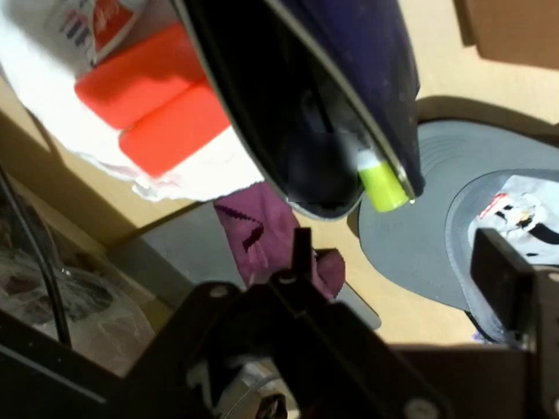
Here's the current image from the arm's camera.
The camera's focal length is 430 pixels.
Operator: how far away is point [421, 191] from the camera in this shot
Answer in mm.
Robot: 169
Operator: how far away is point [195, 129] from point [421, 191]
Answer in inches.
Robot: 8
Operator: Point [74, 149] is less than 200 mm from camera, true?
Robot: no
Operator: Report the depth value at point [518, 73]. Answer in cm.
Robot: 25
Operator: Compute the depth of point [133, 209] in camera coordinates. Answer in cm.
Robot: 42
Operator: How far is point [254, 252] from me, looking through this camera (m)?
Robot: 0.38
